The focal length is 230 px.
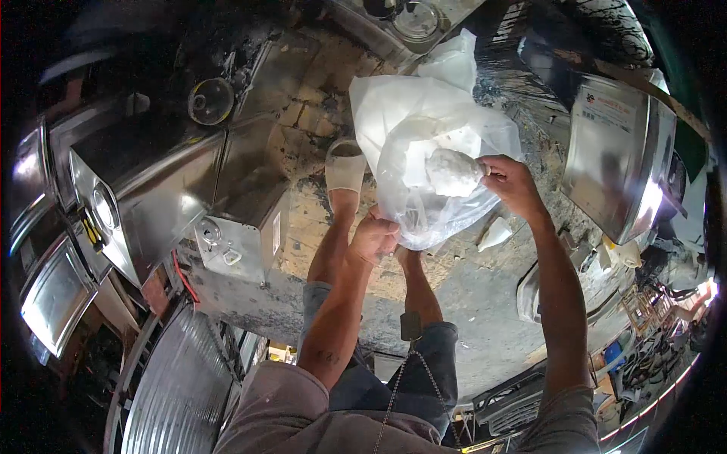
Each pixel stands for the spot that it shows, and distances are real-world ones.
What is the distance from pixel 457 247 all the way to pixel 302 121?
0.756 metres

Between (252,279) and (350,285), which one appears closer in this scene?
(350,285)

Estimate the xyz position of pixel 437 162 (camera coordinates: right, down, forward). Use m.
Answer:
(0.117, -0.101, 0.360)

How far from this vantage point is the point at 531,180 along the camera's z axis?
1.060 feet

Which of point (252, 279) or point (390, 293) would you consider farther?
point (390, 293)

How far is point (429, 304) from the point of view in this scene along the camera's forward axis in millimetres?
675

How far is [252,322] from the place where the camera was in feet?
4.346

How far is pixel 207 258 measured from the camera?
0.614 meters

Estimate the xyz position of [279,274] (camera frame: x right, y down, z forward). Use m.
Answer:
(-0.415, 0.242, 1.049)

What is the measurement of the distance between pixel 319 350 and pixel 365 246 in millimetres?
197

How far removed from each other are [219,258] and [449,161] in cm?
67.6

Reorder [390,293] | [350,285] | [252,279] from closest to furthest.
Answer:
1. [350,285]
2. [252,279]
3. [390,293]

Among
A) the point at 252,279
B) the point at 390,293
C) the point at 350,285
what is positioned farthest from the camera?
the point at 390,293

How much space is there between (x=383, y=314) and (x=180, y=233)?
1202mm

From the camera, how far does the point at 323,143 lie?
2.352ft

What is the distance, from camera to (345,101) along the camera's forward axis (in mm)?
618

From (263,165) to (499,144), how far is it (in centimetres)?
69.8

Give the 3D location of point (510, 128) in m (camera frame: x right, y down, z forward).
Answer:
(0.309, -0.205, 0.397)

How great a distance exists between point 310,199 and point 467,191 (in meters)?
0.594

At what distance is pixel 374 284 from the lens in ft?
3.516

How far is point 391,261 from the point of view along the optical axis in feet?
3.193

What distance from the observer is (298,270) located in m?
1.008
